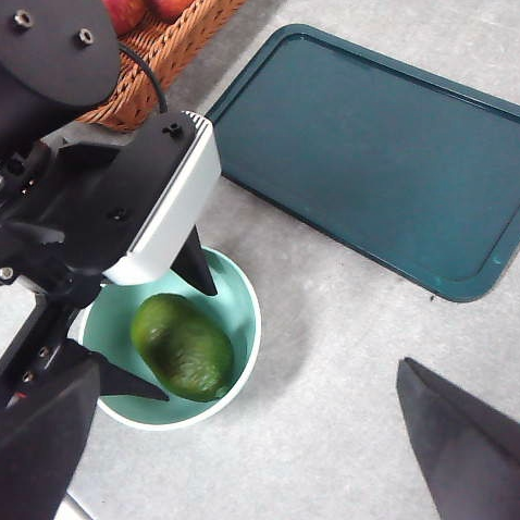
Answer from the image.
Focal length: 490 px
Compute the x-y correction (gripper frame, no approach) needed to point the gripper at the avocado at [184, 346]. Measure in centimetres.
left: 4.1 cm, down: 9.2 cm
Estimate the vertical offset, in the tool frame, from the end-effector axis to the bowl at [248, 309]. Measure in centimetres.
down: 8.0 cm
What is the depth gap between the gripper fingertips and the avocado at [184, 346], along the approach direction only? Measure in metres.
0.164 m
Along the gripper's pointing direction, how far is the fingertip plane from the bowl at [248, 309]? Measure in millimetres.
191 mm
